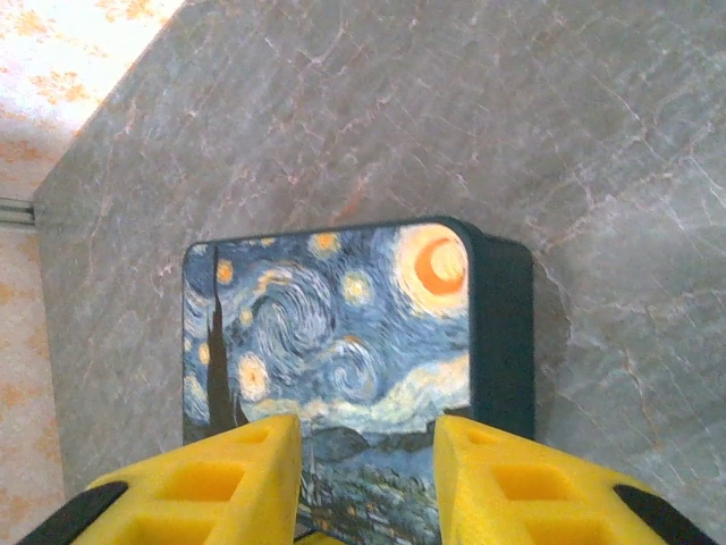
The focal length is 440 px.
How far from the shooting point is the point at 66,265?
532 mm

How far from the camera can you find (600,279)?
7.58 inches

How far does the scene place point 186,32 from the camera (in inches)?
15.33

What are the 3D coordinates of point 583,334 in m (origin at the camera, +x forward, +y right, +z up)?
(0.196, 0.096, -0.029)

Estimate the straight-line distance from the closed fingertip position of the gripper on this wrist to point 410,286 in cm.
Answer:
7.7

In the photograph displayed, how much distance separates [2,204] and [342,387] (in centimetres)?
69.6

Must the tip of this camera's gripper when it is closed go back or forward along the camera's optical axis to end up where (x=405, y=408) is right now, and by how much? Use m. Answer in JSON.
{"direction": "forward", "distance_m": 0.071}

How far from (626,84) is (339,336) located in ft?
0.53

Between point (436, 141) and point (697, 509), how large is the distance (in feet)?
0.65

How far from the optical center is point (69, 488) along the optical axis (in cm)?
51.3

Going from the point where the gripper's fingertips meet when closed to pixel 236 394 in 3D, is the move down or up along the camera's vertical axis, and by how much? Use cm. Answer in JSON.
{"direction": "down", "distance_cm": 2.7}

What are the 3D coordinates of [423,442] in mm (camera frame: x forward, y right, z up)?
(159, 20, -62)

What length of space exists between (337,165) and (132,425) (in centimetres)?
33.7

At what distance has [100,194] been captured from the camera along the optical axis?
1.582ft

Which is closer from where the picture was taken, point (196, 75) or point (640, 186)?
point (640, 186)

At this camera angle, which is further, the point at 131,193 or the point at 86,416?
the point at 86,416

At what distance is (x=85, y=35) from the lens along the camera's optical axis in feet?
1.35

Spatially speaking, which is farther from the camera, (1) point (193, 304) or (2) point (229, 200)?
(2) point (229, 200)

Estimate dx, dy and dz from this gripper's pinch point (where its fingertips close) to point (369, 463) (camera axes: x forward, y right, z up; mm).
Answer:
(79, 0, -41)

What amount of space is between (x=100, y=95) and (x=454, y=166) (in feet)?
1.46

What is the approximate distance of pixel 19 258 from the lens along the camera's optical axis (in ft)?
2.12

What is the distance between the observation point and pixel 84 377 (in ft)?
1.62

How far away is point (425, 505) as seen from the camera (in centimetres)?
15.8

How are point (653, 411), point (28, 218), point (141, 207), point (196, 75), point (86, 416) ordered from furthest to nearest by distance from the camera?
1. point (28, 218)
2. point (86, 416)
3. point (141, 207)
4. point (196, 75)
5. point (653, 411)

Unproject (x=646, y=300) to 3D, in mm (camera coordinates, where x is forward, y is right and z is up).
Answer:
(182, 115, -13)

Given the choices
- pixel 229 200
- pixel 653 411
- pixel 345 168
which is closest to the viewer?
pixel 653 411

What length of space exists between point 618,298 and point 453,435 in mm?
144
